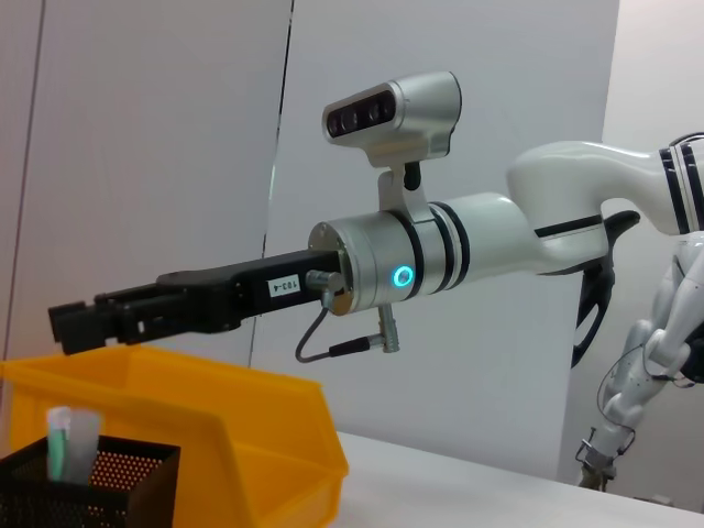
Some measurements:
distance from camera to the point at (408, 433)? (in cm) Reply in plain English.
The point at (408, 433) lies at roughly 83.3 centimeters from the camera.
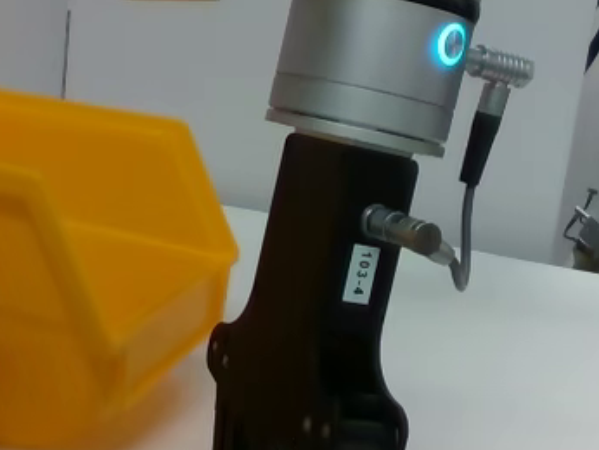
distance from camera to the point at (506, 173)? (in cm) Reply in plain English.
The point at (506, 173) lies at roughly 80.7 centimeters from the camera.
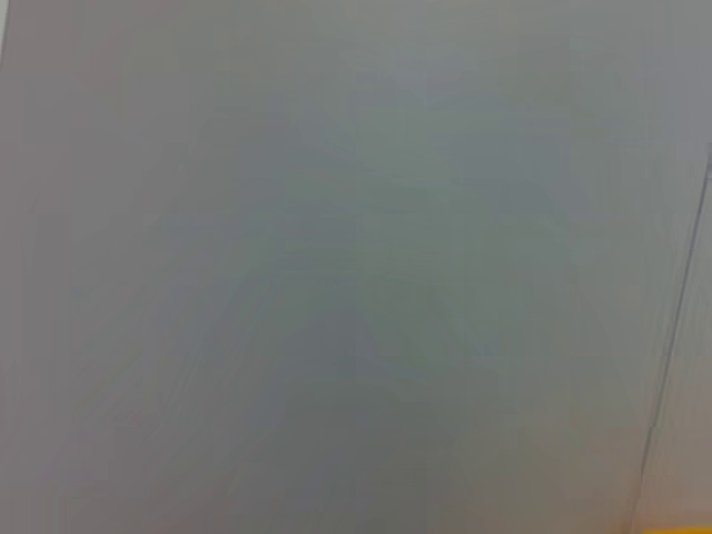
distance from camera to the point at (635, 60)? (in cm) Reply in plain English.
The point at (635, 60) lies at roughly 38.7 centimeters from the camera.
